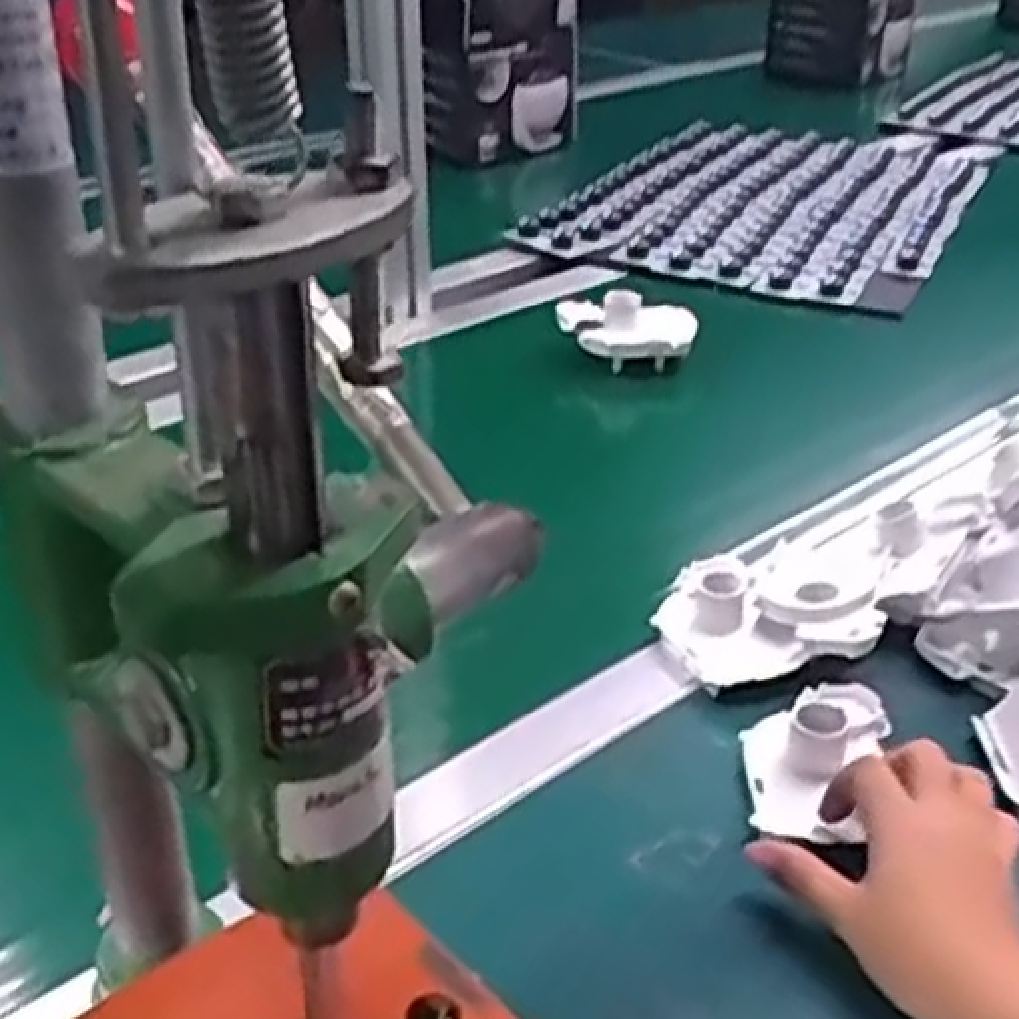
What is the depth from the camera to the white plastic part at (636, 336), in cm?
101.3
